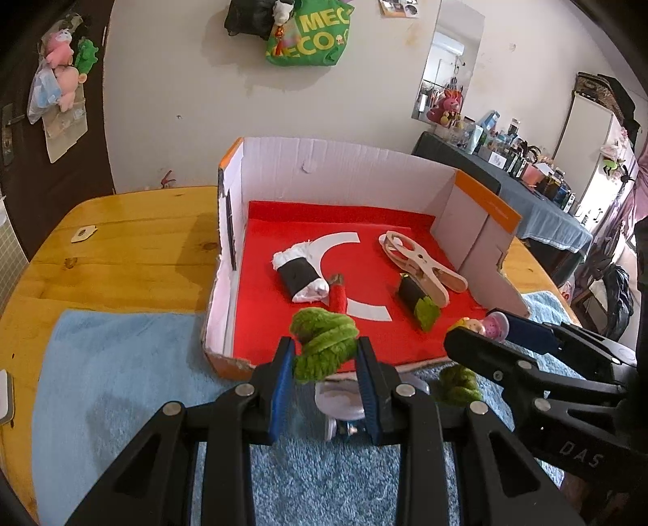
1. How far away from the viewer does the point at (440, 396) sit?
About 16.9 cm.
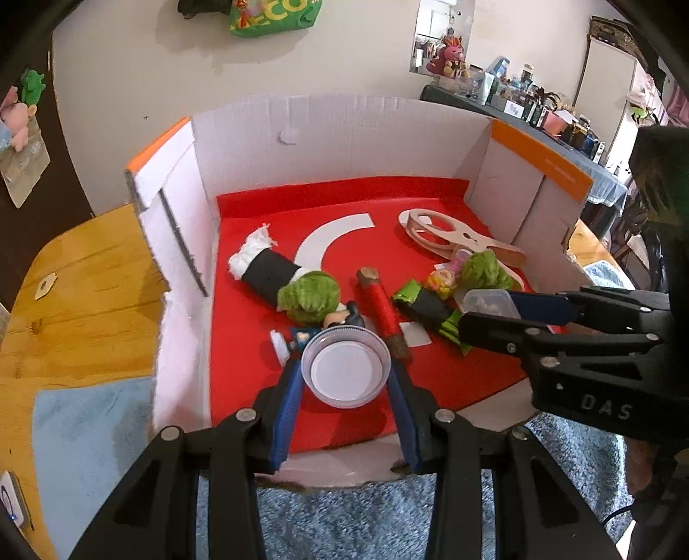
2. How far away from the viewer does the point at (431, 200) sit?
About 25.3 cm.
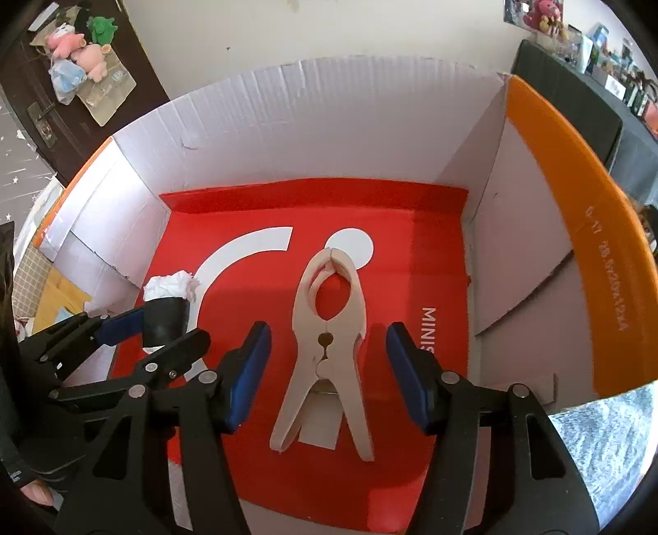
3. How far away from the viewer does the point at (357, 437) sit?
About 9.2 cm.
